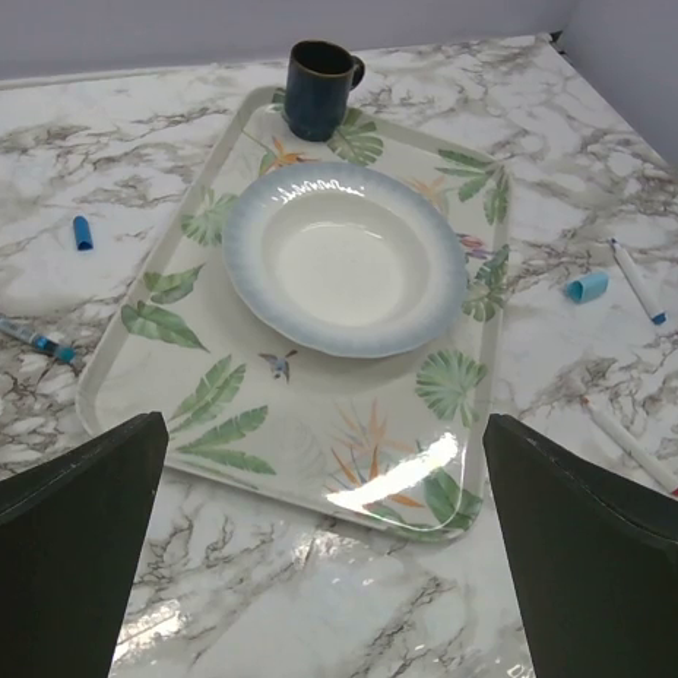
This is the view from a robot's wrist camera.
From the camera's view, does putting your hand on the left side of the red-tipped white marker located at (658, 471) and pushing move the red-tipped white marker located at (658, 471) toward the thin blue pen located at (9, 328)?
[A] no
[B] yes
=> A
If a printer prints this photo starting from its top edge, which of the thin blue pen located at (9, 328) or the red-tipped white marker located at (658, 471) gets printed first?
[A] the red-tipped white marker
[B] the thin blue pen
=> B
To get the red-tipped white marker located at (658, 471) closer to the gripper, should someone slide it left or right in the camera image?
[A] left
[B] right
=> A
